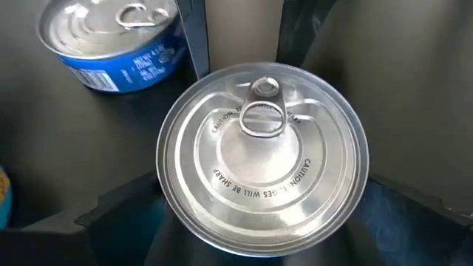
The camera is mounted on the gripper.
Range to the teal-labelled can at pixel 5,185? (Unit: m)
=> Depth: 0.119 m.
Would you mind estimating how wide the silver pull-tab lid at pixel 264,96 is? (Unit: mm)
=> roughly 18 mm
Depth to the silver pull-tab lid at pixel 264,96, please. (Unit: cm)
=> It's 10.0 cm away.
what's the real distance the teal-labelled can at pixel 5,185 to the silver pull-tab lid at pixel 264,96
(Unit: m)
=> About 0.136 m.
